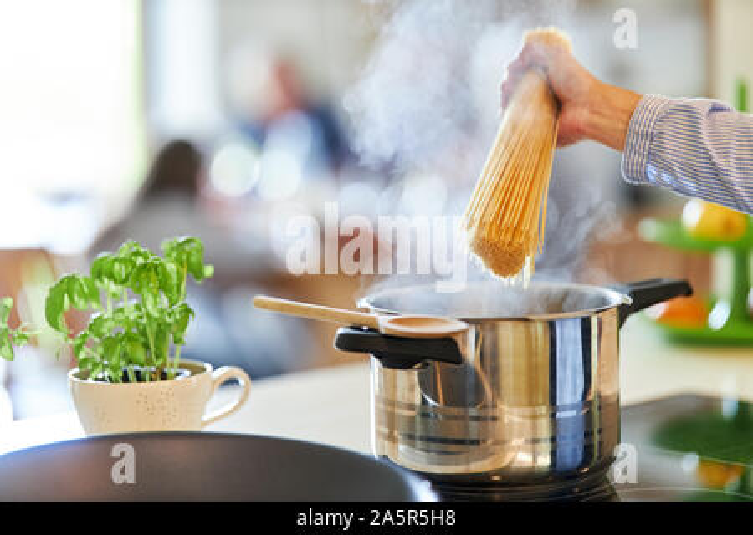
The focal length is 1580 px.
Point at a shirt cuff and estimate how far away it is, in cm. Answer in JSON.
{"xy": [641, 137], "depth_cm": 157.3}
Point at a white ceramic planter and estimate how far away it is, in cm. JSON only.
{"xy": [154, 402], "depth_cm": 140.5}
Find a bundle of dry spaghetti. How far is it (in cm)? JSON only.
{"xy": [517, 176], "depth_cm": 148.3}
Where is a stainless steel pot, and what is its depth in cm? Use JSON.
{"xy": [502, 380], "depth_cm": 130.9}
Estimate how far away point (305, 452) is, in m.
1.204
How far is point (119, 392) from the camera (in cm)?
139.8
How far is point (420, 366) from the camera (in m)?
1.319
